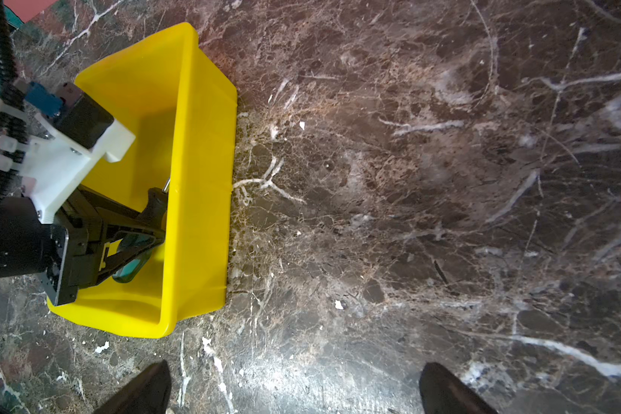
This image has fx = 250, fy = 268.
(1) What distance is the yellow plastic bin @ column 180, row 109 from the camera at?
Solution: Approximately 0.192 m
